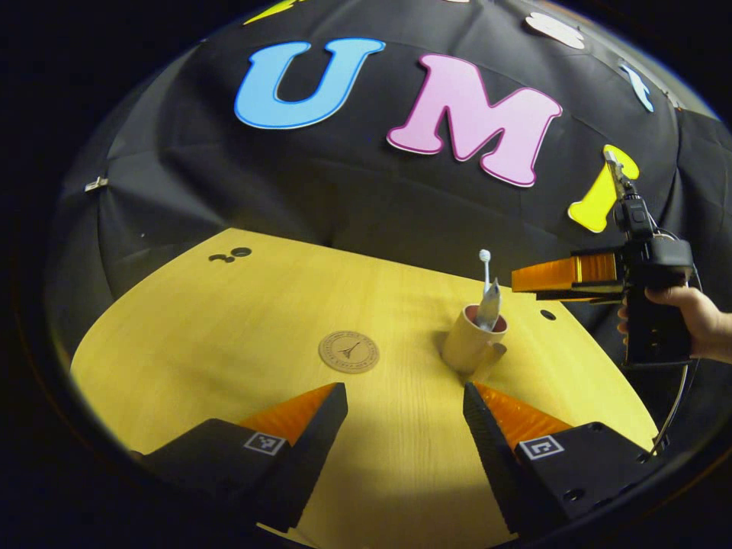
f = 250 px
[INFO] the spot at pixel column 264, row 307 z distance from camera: 41cm
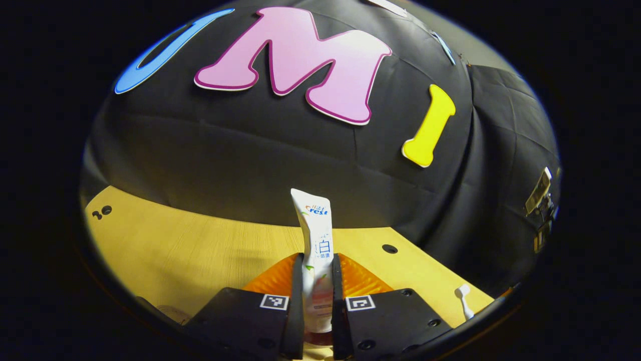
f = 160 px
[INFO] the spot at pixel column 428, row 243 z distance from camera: 61cm
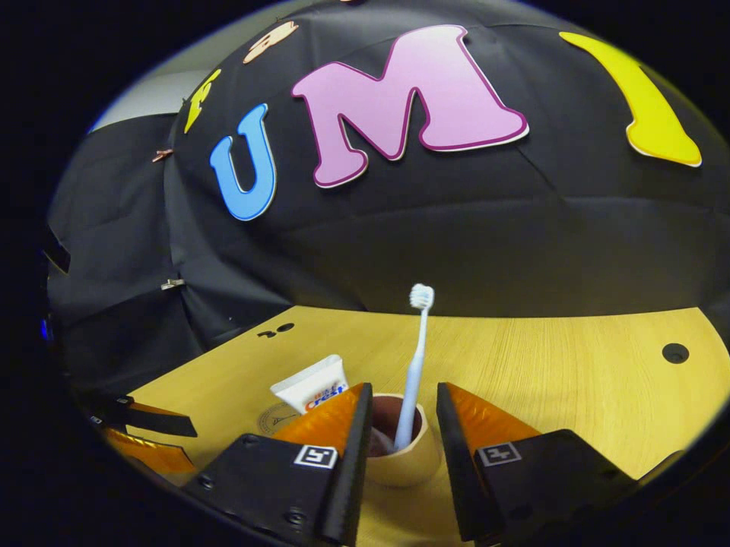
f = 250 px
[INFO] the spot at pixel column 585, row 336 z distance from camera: 23cm
